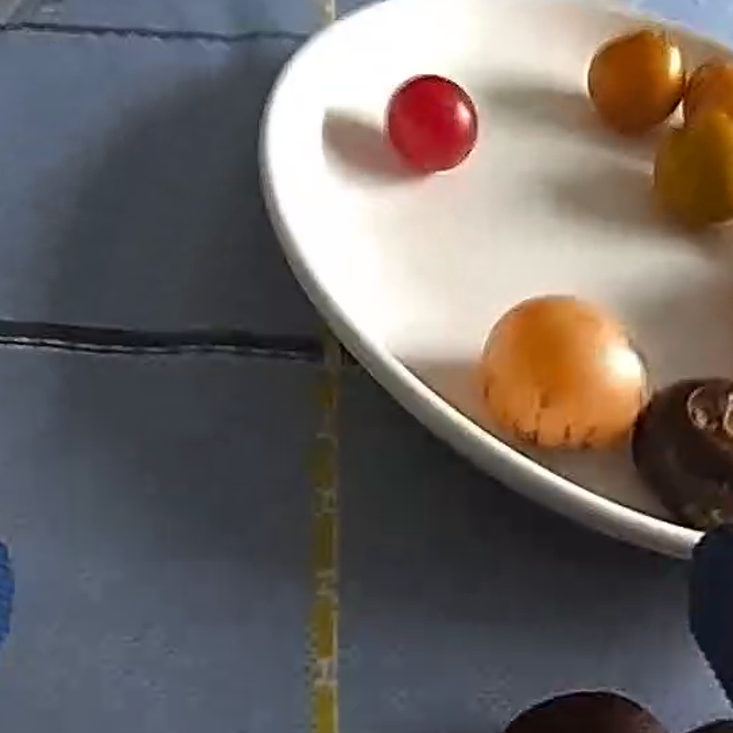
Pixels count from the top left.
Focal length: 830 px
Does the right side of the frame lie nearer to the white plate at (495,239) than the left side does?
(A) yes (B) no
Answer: A
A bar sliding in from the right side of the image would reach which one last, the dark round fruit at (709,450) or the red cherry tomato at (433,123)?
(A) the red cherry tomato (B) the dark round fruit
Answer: A
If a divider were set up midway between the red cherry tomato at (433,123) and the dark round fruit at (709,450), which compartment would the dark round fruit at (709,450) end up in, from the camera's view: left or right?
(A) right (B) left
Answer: A
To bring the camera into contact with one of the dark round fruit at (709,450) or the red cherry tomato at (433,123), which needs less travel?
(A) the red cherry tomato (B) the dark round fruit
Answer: B
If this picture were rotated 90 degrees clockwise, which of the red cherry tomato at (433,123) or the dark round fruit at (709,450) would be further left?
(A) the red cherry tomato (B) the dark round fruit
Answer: B
